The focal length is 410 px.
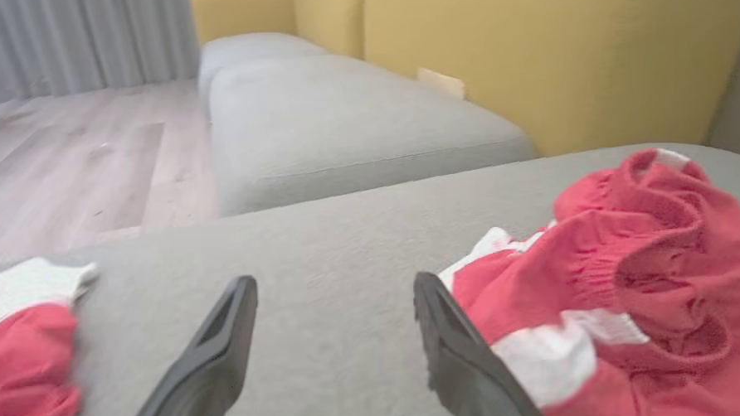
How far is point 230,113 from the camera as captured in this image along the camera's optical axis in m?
0.929

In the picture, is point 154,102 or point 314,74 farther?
point 154,102

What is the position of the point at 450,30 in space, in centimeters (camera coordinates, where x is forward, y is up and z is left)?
(107.0, 43.9, -19.7)

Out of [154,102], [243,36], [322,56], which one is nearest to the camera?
[322,56]

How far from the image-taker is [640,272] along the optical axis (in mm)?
222

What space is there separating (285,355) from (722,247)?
25.4 centimetres

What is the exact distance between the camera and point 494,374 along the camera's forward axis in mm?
70

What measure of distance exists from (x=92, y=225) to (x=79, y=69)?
8.826ft

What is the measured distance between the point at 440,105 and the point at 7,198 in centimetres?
159.5

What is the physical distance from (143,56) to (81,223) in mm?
2612

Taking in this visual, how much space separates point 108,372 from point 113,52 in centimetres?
376.6

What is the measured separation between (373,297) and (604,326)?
5.42 inches

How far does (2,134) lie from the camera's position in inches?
84.62

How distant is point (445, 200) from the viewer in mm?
427

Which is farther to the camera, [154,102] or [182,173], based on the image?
[154,102]

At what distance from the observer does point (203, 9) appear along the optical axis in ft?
8.366

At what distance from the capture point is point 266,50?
1.748 metres

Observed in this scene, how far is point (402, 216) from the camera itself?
39.2 cm

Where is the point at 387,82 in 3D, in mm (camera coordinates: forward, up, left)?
(1065, 314, -42)

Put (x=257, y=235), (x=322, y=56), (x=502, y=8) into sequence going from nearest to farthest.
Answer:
(x=257, y=235), (x=502, y=8), (x=322, y=56)

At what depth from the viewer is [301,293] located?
11.39 inches

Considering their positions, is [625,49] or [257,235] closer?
[257,235]

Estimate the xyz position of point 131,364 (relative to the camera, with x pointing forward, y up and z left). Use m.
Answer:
(0.230, -0.097, 0.148)
